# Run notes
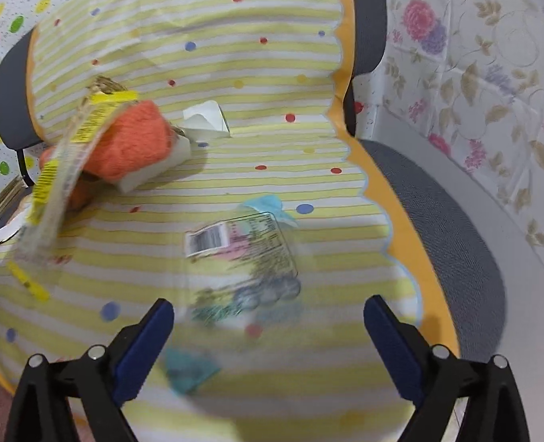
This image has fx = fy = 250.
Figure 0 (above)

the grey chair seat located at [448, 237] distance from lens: 170 mm
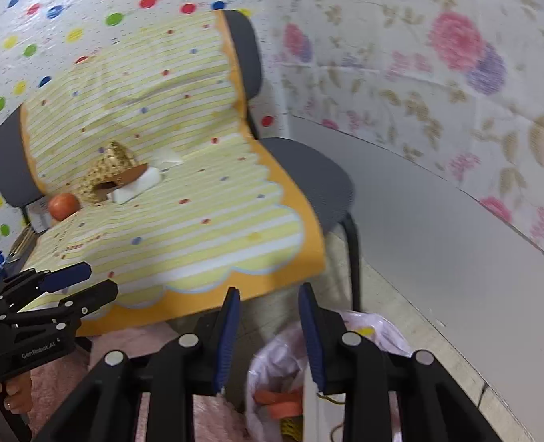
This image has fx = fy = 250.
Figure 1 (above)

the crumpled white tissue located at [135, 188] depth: 414 mm
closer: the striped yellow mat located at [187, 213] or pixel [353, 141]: the striped yellow mat located at [187, 213]
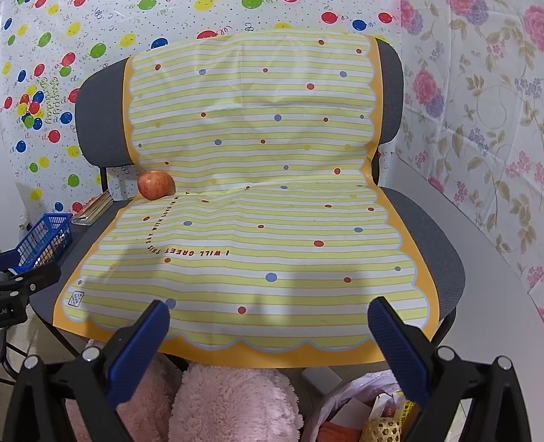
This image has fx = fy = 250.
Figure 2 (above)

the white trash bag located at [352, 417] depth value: 365 mm
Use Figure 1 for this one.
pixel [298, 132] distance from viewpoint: 834 mm
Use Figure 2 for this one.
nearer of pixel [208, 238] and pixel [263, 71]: pixel [208, 238]
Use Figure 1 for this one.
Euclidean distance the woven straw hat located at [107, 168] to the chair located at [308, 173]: 385 mm
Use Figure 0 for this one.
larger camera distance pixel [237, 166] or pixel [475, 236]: pixel [237, 166]
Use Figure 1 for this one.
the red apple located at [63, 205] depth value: 441 mm
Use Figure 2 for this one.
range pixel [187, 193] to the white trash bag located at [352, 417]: 631 mm
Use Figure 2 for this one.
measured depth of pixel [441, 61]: 446 mm
